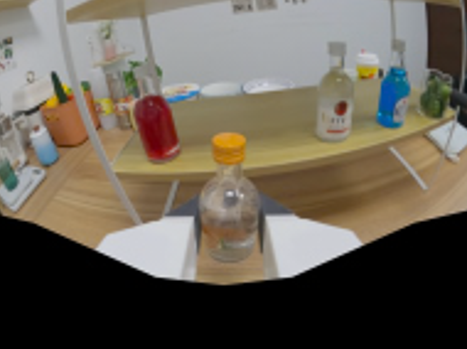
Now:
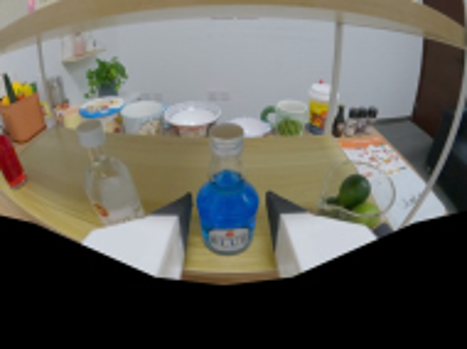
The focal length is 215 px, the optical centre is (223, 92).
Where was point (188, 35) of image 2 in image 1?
[211, 31]
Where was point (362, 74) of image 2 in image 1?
[376, 52]
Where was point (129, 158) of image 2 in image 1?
[281, 104]
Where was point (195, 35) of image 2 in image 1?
[219, 30]
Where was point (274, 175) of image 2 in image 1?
hidden
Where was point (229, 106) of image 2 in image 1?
hidden
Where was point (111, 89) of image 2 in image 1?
hidden
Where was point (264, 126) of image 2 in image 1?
hidden
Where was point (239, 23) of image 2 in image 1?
[260, 14]
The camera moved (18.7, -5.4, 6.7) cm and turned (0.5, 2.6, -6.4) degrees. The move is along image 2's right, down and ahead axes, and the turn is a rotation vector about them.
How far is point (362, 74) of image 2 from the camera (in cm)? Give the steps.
Same point in image 1: (376, 52)
Lens distortion: too large to triangulate
Depth ≈ 191.8 cm
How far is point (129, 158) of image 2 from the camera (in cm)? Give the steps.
Same point in image 1: (281, 104)
Lens distortion: too large to triangulate
Depth ≈ 24.3 cm
